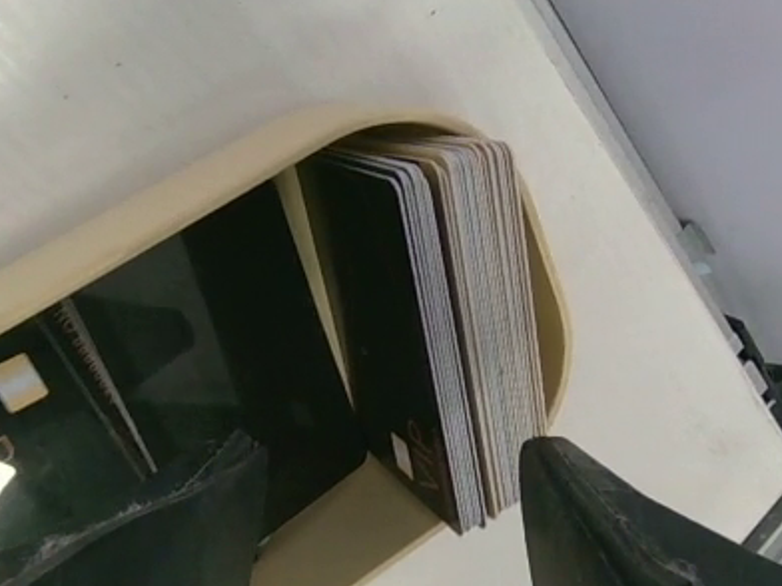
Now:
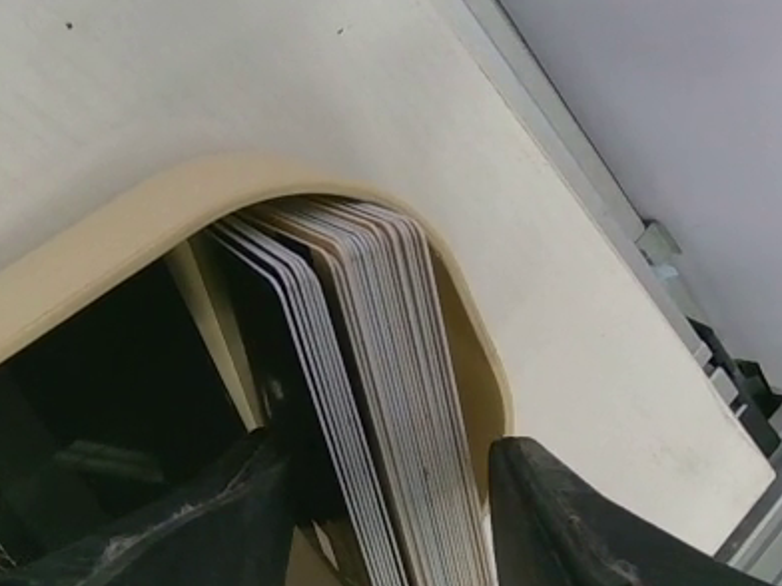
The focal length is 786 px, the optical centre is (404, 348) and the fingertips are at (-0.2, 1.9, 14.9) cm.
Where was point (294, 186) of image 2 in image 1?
[401, 115]
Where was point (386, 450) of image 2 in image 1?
[471, 345]
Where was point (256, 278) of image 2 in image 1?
[371, 183]
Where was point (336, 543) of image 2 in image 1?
[414, 442]
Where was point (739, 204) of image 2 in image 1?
[769, 201]
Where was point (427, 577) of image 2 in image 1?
[497, 471]
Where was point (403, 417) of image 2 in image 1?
[487, 317]
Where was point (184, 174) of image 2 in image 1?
[303, 115]
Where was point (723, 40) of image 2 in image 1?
[757, 40]
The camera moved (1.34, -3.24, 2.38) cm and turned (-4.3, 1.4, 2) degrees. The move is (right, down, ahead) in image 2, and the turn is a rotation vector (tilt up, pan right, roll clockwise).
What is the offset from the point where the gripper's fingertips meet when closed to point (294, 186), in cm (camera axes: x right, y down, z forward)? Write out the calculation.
Same point in image 1: (401, 115)
Lens distortion: small
Corrected for the turn = (401, 115) rotated by (4.3, -1.4, -2) degrees = (372, 50)
Disparity in y = 50 − 186 = -136 px
Pixels from centre = 50 − 348 = -298 px
Depth = (focal length × move down − pixels from centre × move ahead) ÷ disparity = (786 × (-3.24) − (-298) × 2.38) ÷ (-136) = (-2546.64 − (-709.24)) ÷ (-136) = -1837.4 ÷ (-136) = 13.5 cm
Right of the camera = (x − centre x) × depth ÷ focal length = (294 − 404) × 13.5 ÷ 786 = -1.9 cm
Down from the camera = (y − centre y) × depth ÷ focal length = (186 − 348) × 13.5 ÷ 786 = -2.8 cm
From the fingertips = (right, down, depth) − fingertips = (-1.9, -2.8, 13.5) − (-0.2, 1.9, 14.9) = (-1.7, -4.7, -1.4) cm
Would the fingertips close on that exact spot? no
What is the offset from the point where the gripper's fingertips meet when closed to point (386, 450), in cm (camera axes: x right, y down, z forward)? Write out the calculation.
Same point in image 1: (471, 345)
Lens distortion: small
Corrected for the turn = (471, 345) rotated by (4.3, -1.4, -2) degrees = (451, 284)
Disparity in y = 284 − 450 = -166 px
Pixels from centre = 284 − 348 = -64 px
Depth = (focal length × move down − pixels from centre × move ahead) ÷ disparity = (786 × (-3.24) − (-64) × 2.38) ÷ (-166) = (-2546.64 − (-152.32)) ÷ (-166) = -2394.32 ÷ (-166) = 14.4 cm
Right of the camera = (x − centre x) × depth ÷ focal length = (386 − 404) × 14.4 ÷ 786 = -0.3 cm
Down from the camera = (y − centre y) × depth ÷ focal length = (450 − 348) × 14.4 ÷ 786 = 1.9 cm
From the fingertips = (right, down, depth) − fingertips = (-0.3, 1.9, 14.4) − (-0.2, 1.9, 14.9) = (-0.1, 0.0, -0.5) cm
Would the fingertips close on that exact spot? yes
